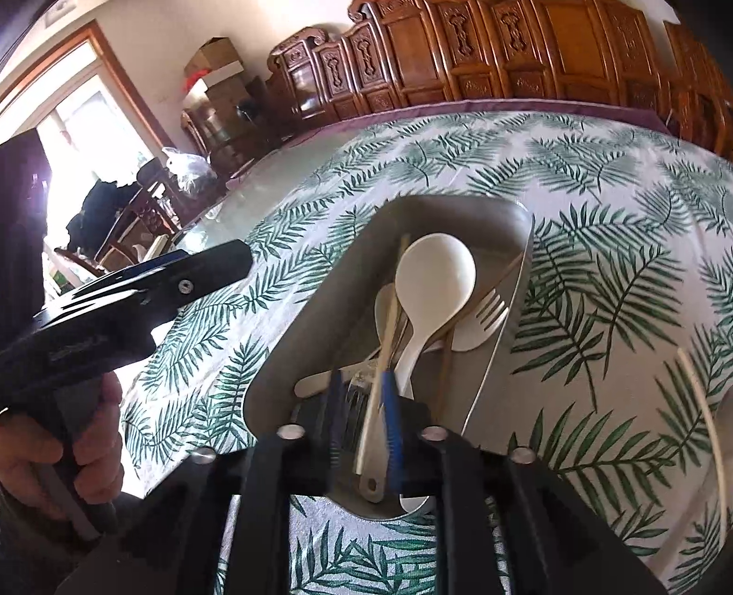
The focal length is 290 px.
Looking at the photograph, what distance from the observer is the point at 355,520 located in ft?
0.433

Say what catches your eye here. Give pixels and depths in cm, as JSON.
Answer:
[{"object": "wooden chopstick", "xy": [387, 328], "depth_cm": 19.1}, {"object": "cream spoon", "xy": [434, 281], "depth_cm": 18.7}, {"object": "grey metal tray", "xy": [317, 300], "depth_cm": 19.1}]

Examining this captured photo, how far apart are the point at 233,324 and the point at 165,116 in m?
2.161

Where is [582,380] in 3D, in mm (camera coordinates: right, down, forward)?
(131, 49, 133)

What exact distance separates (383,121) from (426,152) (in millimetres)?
828

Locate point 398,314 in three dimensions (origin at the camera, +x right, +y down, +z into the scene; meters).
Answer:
(0.022, 0.011, 0.196)

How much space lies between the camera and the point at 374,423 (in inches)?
5.69

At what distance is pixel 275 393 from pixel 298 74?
182.0cm

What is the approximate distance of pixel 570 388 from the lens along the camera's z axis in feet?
0.440

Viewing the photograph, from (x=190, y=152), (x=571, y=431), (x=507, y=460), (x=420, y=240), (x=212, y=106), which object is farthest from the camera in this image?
(x=190, y=152)

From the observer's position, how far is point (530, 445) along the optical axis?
0.411ft

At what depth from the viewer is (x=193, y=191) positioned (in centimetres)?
145.8

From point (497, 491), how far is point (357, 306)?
0.565 feet

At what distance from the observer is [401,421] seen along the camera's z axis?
0.085m

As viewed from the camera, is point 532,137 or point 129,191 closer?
point 532,137

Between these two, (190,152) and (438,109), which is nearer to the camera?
(438,109)

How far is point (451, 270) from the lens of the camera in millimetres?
182

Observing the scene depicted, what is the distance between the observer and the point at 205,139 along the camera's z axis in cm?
146.1
